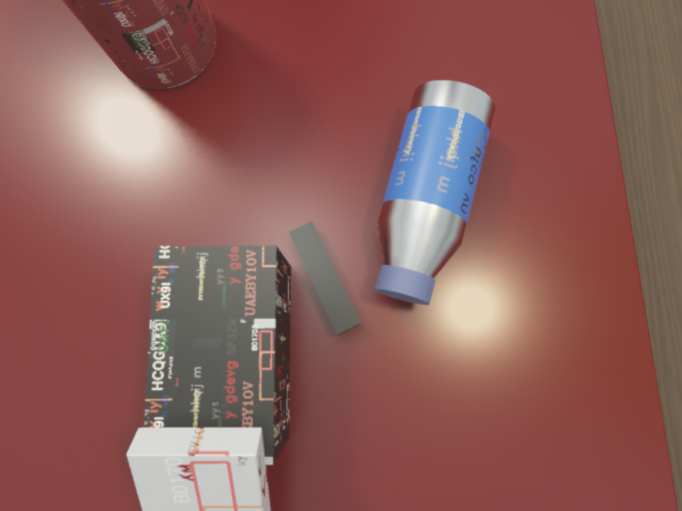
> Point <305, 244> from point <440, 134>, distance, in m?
0.094
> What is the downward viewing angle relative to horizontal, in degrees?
80
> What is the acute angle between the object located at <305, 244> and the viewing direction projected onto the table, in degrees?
21
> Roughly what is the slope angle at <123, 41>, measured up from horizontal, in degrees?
90
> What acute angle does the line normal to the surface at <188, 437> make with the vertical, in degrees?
53
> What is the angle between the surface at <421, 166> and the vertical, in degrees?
66
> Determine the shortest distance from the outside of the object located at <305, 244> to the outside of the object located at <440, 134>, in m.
0.015
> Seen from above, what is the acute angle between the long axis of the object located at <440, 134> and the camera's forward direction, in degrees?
20
